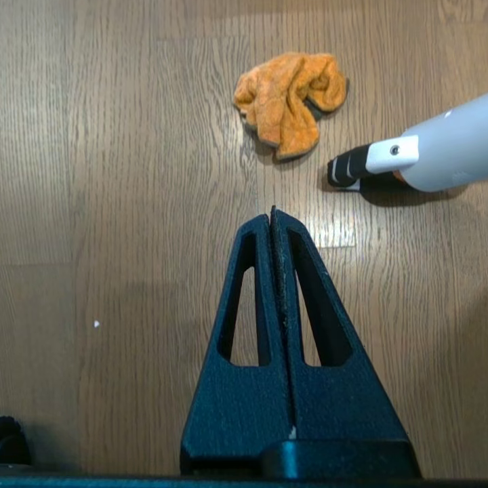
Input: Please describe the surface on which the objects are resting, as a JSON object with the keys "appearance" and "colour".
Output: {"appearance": "wood grain", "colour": "brown"}
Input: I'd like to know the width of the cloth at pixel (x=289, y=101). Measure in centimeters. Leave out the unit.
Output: 13.1
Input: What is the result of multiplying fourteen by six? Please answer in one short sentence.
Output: Fourteen multiplied by six is eighty-four.
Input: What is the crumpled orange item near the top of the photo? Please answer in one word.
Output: Cloth
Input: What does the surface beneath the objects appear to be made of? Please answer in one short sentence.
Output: The surface appears to be made of wood or a wood-effect material.
